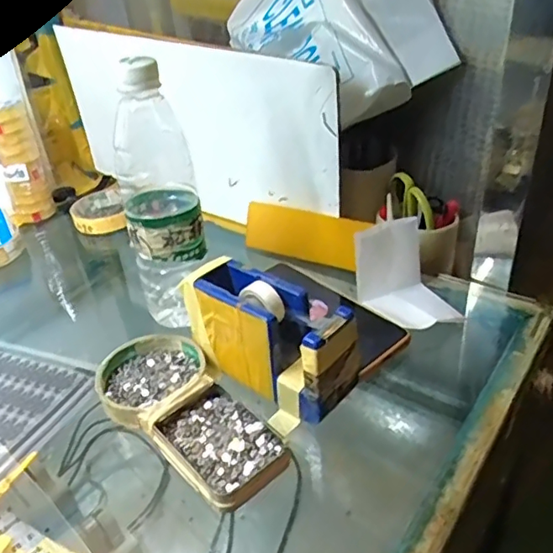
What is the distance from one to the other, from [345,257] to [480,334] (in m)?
0.169

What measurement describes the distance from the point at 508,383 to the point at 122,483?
15.47 inches

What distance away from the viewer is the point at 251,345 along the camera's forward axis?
401 mm

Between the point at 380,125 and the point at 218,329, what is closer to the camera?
the point at 218,329

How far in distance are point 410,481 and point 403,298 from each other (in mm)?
198

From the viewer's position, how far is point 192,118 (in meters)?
0.629

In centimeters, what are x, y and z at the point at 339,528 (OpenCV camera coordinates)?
(5.9, 23.9, 52.5)

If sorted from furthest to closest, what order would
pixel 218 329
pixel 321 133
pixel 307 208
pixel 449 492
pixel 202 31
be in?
1. pixel 202 31
2. pixel 307 208
3. pixel 321 133
4. pixel 218 329
5. pixel 449 492

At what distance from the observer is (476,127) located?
551 mm

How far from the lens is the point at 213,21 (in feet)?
2.528

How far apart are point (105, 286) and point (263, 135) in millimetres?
467

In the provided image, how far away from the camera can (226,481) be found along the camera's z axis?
1.169 feet

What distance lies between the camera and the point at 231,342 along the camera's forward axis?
41.6 centimetres

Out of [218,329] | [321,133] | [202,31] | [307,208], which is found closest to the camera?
[218,329]

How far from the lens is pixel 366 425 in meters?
0.611

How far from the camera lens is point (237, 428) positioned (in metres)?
0.389

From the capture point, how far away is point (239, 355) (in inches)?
16.47

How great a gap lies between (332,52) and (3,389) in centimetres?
42.4

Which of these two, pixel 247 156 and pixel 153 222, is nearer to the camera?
pixel 153 222

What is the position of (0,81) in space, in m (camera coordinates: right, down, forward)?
(-0.349, -0.247, 0.699)

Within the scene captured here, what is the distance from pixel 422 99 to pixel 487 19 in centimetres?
11.4

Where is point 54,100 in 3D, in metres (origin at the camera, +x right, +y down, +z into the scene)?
(-0.311, -0.246, 0.773)

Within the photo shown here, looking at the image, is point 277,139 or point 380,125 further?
point 380,125
